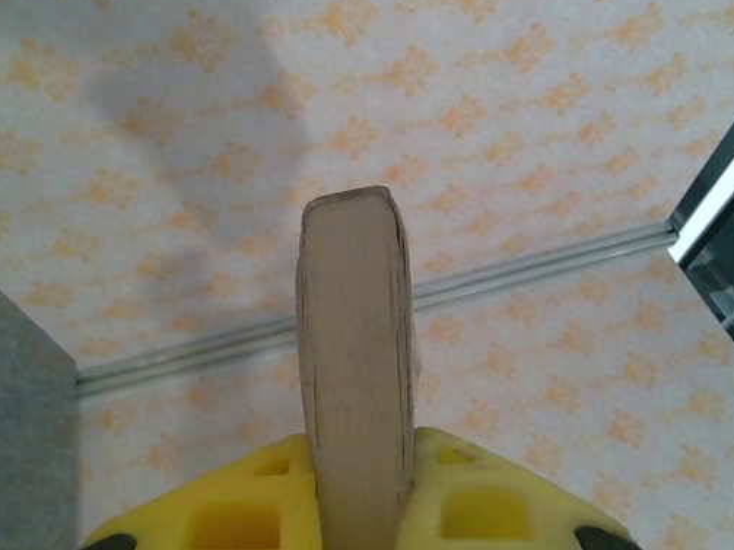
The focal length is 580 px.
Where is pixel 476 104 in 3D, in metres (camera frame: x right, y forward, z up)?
(0.116, 0.600, 0.181)

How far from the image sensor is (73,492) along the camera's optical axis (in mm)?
694

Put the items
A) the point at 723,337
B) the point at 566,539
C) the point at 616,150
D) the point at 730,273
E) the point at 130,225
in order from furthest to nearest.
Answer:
the point at 730,273
the point at 723,337
the point at 616,150
the point at 130,225
the point at 566,539

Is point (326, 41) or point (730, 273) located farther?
point (730, 273)

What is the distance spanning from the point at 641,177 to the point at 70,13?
28.97 inches

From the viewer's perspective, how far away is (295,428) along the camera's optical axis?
80.5 centimetres

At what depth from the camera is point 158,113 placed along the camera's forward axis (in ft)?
1.635

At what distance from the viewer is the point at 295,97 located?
52.7 cm

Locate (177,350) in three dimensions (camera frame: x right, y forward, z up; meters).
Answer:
(-0.276, 0.839, -0.110)

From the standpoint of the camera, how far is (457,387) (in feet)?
2.719

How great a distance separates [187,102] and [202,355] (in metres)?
0.442

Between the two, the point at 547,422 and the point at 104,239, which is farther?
the point at 547,422

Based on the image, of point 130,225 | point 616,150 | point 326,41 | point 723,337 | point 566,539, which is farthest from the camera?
point 723,337

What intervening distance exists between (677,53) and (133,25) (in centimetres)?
56.0

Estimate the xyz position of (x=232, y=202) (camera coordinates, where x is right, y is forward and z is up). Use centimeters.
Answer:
(-14.7, 62.3, 8.0)

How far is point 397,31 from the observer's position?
0.498 metres

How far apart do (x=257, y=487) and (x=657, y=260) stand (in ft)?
3.256

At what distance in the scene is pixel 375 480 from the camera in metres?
0.073

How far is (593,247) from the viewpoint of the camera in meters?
0.926

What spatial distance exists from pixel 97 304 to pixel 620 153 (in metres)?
0.699

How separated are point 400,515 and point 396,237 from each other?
0.113 feet

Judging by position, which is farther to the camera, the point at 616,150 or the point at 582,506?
the point at 616,150

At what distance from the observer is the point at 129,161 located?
53.5cm
